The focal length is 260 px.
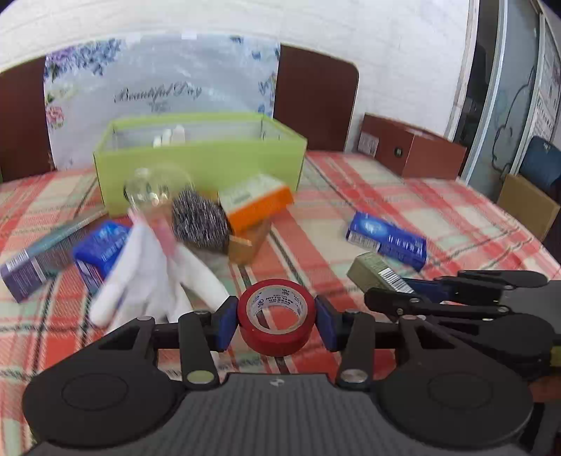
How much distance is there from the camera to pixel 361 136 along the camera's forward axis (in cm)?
61.8

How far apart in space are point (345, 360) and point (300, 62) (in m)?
0.558

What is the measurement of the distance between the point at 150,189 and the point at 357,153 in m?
0.551

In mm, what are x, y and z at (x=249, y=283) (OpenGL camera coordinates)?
(-25, -42, -234)

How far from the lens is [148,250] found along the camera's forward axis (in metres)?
0.178

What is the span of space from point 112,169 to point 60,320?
0.559 feet

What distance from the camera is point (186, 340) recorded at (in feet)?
0.257

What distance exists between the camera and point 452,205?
19.12 inches

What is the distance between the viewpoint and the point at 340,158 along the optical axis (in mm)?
556

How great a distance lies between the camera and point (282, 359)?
176 mm

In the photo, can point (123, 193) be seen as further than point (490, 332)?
Yes

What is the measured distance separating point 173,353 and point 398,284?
176mm

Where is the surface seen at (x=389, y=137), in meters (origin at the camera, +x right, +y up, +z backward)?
(0.261, 0.232, -0.535)

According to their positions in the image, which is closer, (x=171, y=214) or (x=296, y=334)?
(x=296, y=334)

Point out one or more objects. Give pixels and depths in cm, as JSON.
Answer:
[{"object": "plaid cloth", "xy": [421, 196], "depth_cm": 47.4}, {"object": "tan box", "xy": [249, 242], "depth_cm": 24.0}]

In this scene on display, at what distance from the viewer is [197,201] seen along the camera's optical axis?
8.36 inches

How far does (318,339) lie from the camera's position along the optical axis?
194mm

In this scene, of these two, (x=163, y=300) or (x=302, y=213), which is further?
(x=302, y=213)
